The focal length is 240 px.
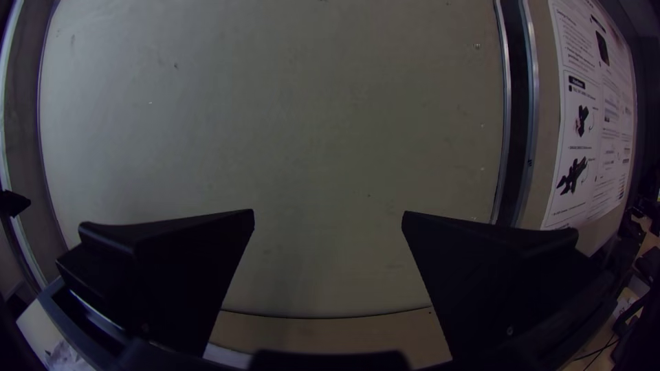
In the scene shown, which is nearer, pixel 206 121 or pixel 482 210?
pixel 206 121

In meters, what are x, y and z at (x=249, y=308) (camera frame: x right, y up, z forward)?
(-0.190, -0.367, 0.461)

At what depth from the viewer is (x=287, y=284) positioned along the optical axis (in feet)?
1.465

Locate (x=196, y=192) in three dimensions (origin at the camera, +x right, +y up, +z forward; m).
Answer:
(-0.260, -0.069, 0.409)

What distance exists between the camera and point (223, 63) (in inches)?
14.39

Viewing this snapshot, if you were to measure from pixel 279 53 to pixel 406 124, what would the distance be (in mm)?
248

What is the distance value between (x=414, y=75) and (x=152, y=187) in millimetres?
572

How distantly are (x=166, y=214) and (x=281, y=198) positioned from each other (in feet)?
0.906

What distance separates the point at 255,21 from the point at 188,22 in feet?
0.487

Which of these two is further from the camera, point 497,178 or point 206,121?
point 497,178

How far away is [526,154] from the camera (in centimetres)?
38.9

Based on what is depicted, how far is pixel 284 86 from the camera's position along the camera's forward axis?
1.234 feet

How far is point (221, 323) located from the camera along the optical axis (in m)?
0.400

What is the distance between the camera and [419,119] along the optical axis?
0.388 metres

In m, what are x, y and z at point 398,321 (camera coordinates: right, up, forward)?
(0.158, -0.375, 0.423)

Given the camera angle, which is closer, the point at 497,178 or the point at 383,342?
the point at 383,342

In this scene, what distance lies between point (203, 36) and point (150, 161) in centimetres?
27.8

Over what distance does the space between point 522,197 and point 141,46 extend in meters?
0.913

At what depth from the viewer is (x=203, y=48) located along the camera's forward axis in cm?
35.9

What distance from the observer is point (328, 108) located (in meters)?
0.383

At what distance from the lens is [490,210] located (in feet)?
1.391
